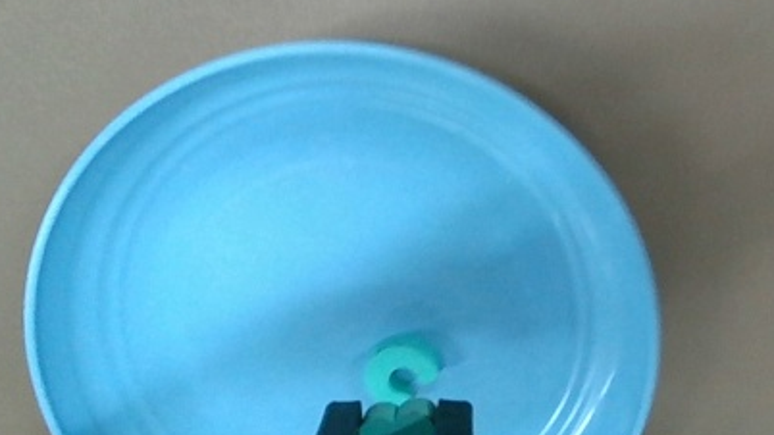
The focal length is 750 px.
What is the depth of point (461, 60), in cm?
23.5
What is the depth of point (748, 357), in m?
0.26
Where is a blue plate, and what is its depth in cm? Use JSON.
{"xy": [307, 203], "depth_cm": 24.1}
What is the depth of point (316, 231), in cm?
24.4
